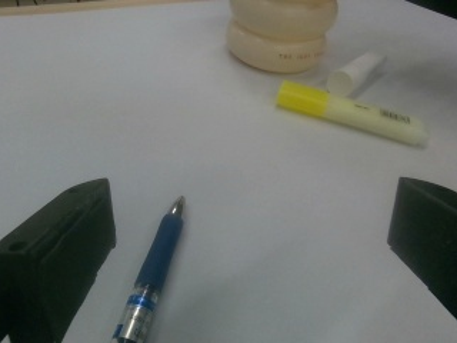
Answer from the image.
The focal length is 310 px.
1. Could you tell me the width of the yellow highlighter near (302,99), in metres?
0.020 metres
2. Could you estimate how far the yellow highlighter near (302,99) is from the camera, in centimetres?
25.0 centimetres
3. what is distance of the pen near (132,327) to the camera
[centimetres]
12.1 centimetres
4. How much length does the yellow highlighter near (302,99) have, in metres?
0.119 metres
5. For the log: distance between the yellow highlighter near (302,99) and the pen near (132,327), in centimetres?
20.3 centimetres
